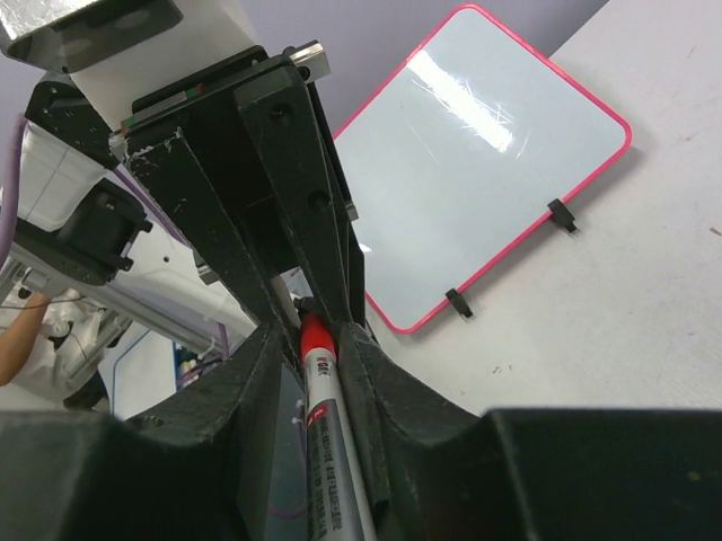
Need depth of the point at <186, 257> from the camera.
50.4 cm

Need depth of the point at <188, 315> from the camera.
87.0 cm

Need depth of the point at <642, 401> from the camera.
43.7 cm

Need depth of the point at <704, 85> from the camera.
56.2 cm

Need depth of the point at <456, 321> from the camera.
61.2 cm

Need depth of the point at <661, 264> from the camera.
48.8 cm

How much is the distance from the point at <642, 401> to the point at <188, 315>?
70.4 cm

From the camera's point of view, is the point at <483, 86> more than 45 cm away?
yes

